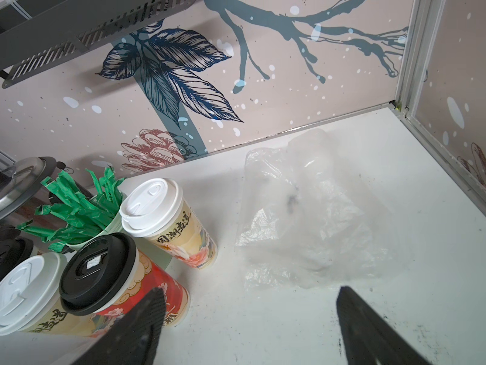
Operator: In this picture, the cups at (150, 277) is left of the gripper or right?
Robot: Left.
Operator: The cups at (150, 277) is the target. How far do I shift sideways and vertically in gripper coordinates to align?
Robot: 5.3 in left / 5.6 in down.
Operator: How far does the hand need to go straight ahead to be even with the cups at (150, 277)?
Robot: 5.0 in.
